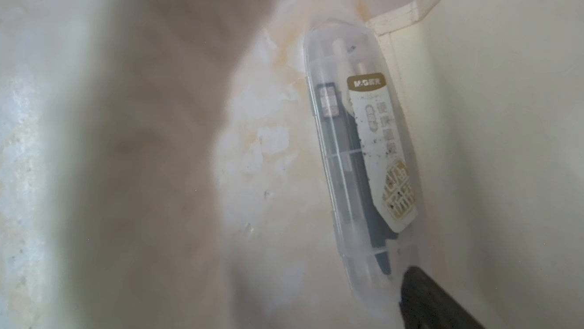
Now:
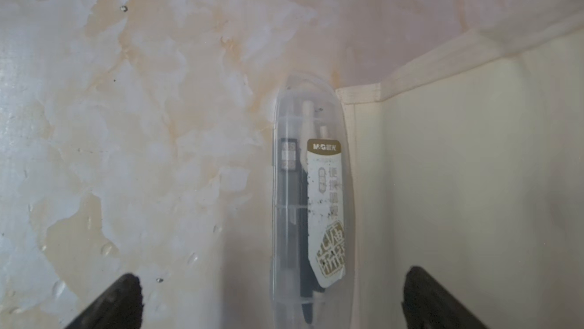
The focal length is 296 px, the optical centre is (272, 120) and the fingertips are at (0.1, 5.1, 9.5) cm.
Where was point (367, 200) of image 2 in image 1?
[425, 131]
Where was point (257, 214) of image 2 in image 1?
[307, 170]
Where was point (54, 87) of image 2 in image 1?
[73, 81]
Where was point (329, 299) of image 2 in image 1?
[404, 244]
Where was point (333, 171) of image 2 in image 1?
[382, 106]
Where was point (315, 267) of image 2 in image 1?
[383, 212]
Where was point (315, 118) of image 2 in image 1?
[349, 56]
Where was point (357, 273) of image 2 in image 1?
[428, 210]
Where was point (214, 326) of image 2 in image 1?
[286, 294]
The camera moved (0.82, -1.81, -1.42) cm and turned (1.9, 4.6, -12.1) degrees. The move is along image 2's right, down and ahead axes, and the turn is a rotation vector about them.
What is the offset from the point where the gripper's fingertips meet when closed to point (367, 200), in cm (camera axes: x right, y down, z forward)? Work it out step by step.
Same point in image 1: (425, 131)
Lens distortion: small, but non-square pixels can throw off triangulation
Estimated depth ≈ 17.3 cm
Right of the camera ≈ 5.6 cm
Down from the camera ≈ 4.4 cm
From the fingertips = (right, down, depth) − fingertips = (5.6, 4.4, 17.3) − (0.1, 5.1, 9.5) = (5.5, -0.7, 7.8) cm
If I closed now, would that point be between the fingertips? no
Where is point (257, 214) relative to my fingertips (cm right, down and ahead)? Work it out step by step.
Same point in image 1: (307, 170)
Lens distortion: small, but non-square pixels can throw off triangulation
Estimated depth ≈ 16.8 cm
Right of the camera ≈ -0.9 cm
Down from the camera ≈ 5.0 cm
From the fingertips = (right, down, depth) − fingertips = (-0.9, 5.0, 16.8) − (0.1, 5.1, 9.5) = (-1.0, -0.1, 7.3) cm
If I closed now, would that point be between the fingertips? no
